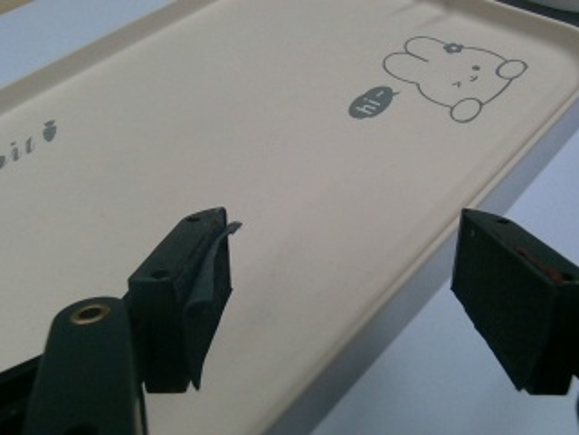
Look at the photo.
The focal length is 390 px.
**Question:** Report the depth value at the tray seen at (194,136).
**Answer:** I'd say 25.7 centimeters.

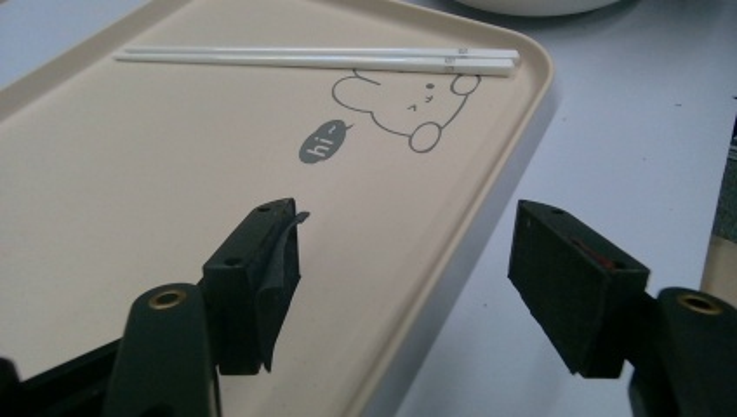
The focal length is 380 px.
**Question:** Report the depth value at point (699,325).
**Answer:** I'd say 6.1 centimeters.

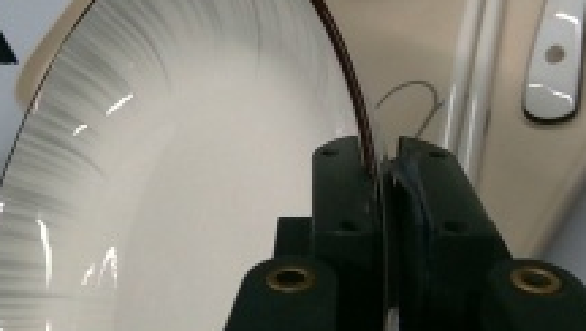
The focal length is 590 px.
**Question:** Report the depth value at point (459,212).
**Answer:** I'd say 8.1 centimeters.

